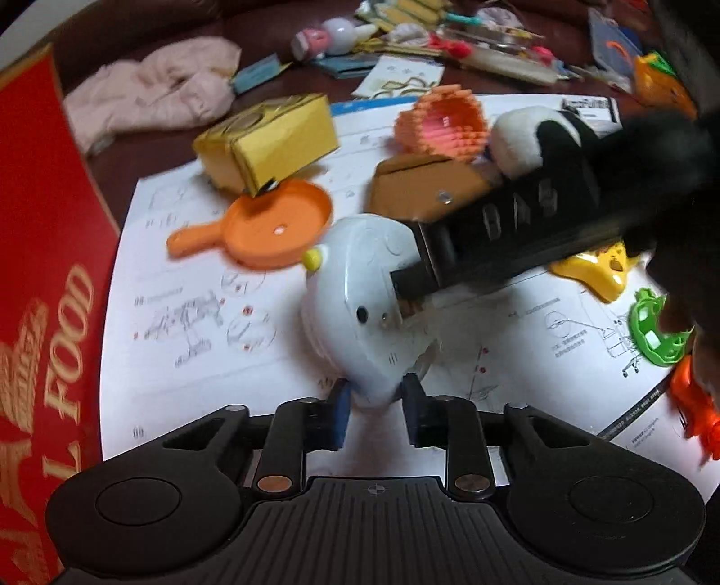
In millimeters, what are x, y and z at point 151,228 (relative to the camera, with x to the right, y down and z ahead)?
(-223, -77, 277)

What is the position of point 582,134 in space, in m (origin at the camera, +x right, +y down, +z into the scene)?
(0.197, -0.162, 0.242)

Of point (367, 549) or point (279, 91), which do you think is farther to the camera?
point (279, 91)

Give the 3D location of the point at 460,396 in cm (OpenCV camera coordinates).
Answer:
(5.2, 5.5, 19.2)

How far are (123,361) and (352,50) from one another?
2.731 feet

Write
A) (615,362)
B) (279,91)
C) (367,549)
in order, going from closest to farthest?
(367,549), (615,362), (279,91)

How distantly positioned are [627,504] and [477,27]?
1.017 m

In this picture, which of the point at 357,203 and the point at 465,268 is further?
the point at 357,203

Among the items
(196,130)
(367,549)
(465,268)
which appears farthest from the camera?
(196,130)

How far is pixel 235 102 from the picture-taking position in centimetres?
59.4

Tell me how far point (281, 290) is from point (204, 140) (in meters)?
0.170

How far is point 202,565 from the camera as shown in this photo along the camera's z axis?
0.036m

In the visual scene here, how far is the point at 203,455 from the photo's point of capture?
0.216 ft

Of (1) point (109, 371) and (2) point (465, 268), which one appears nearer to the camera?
(2) point (465, 268)

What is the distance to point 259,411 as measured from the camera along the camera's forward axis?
187 mm

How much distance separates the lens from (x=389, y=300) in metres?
0.146

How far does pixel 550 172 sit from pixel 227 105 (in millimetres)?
693

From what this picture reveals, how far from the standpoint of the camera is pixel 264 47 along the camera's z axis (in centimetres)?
65.6

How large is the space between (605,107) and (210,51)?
0.892 m

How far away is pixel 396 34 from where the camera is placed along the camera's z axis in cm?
59.5

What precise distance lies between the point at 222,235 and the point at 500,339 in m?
0.222

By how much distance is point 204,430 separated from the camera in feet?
0.270

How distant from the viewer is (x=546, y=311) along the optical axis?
223 millimetres
